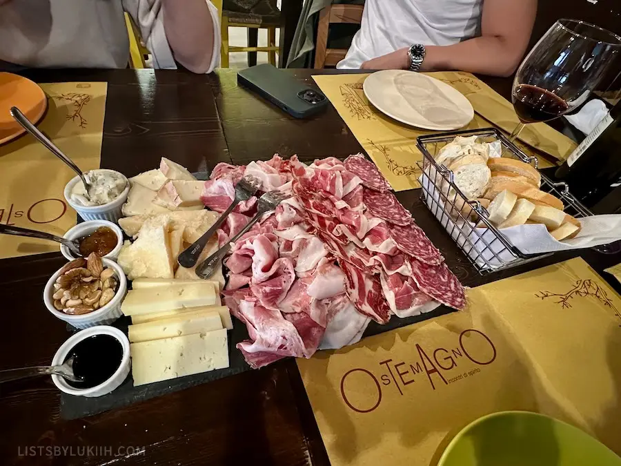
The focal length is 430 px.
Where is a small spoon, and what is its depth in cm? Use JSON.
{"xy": [47, 144], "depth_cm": 43.4}
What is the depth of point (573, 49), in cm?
49.5
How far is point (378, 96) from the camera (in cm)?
67.0
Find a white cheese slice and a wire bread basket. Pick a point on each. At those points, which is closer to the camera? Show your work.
White cheese slice: pixel (187, 315), depth ~ 37.5 cm
Wire bread basket: pixel (473, 212), depth ~ 45.0 cm
Comparison: 37.5 < 45.0
Closer to the camera: white cheese slice
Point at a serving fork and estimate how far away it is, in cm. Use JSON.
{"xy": [221, 253], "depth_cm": 41.4}
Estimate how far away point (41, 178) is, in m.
0.481
